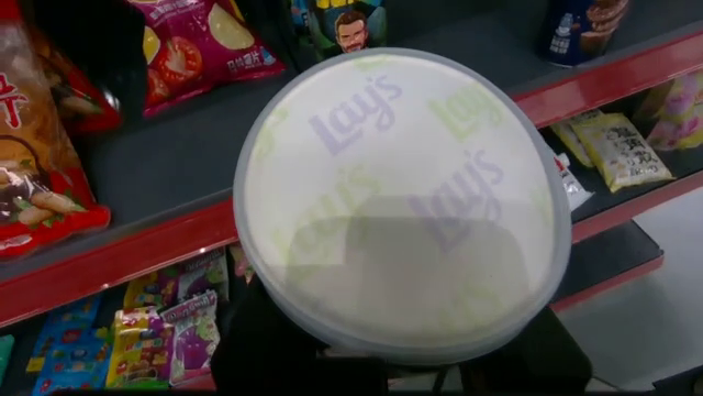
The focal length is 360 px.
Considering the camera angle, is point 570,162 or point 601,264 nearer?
point 570,162

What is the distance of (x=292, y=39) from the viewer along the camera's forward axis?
0.446 metres

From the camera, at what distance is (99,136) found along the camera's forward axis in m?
0.401

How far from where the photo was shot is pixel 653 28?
1.163ft

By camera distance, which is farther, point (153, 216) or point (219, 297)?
point (219, 297)

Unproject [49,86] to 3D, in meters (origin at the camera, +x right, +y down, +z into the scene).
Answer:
(-0.310, -0.124, 0.369)

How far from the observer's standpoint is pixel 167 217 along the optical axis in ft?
1.021

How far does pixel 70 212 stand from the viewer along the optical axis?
30.9cm

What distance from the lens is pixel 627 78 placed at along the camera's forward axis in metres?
0.343

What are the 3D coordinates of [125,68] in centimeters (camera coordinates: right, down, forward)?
(-29.2, -17.9, 46.5)

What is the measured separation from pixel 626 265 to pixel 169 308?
1198 millimetres

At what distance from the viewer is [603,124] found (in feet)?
2.635

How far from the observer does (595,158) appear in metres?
0.762

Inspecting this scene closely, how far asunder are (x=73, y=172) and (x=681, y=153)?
106.2 centimetres

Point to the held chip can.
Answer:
(401, 204)

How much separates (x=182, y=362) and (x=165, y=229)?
1.433 ft

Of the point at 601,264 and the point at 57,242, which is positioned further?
the point at 601,264

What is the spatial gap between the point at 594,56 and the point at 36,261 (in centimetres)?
53.6
